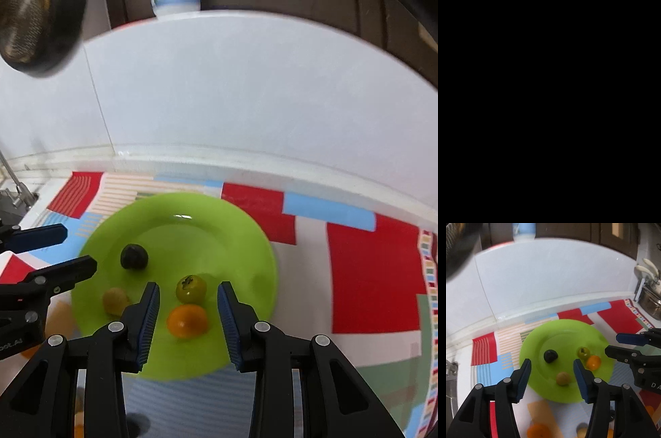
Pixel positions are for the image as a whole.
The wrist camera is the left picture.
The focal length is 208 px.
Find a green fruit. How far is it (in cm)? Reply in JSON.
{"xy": [191, 288], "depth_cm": 17.7}
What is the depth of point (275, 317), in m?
0.177
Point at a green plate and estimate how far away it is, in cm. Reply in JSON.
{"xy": [240, 236], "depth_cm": 22.3}
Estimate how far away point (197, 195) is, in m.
0.263
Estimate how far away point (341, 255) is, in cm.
20.5
